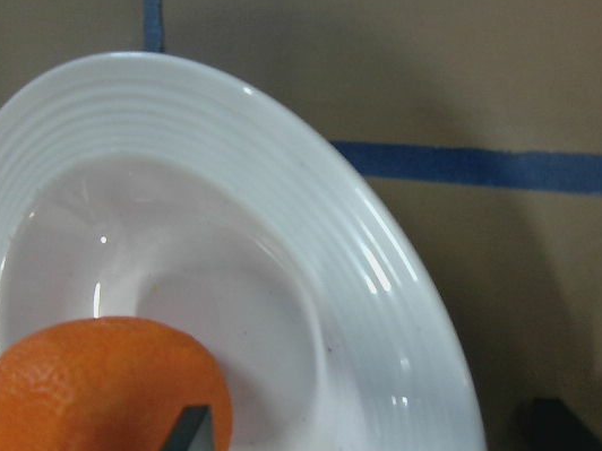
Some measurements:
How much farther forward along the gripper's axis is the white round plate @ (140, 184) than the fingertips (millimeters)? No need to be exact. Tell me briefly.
I'd say 17 millimetres.
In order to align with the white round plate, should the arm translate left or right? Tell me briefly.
The answer is left.
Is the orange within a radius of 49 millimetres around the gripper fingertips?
No.
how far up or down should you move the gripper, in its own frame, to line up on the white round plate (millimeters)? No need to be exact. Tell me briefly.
It's 71 millimetres up.
